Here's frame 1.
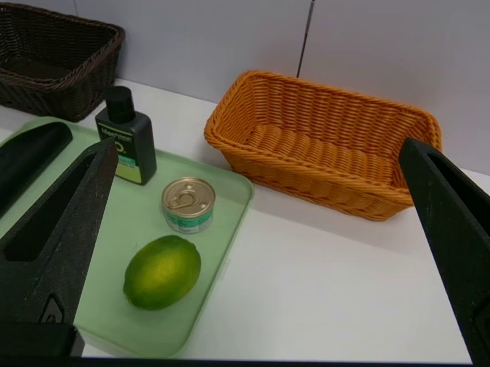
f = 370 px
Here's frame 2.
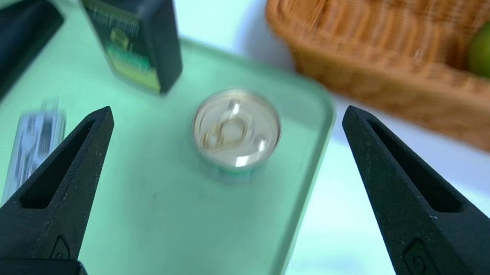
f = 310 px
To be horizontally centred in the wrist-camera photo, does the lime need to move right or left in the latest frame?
Left
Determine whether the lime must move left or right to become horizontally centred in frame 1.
Right
